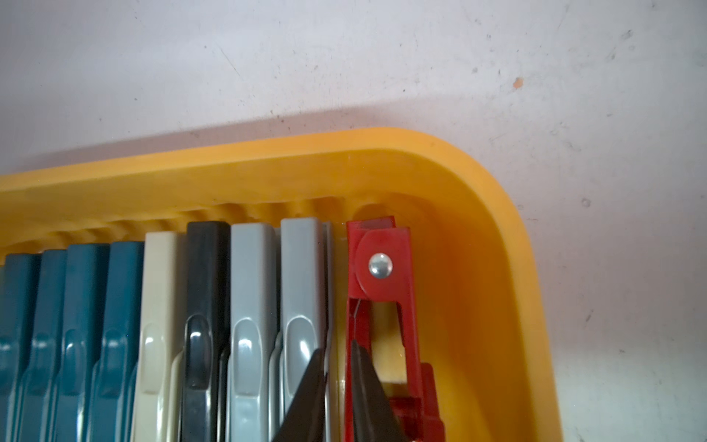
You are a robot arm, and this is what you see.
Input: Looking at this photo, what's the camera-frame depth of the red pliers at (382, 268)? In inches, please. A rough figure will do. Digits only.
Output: 4
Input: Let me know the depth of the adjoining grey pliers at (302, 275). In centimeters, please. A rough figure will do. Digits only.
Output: 14
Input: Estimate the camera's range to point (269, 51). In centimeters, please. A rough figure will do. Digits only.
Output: 19
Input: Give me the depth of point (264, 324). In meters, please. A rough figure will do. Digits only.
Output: 0.13
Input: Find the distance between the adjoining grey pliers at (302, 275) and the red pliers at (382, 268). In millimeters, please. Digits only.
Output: 51
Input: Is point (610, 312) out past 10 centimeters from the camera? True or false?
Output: True.
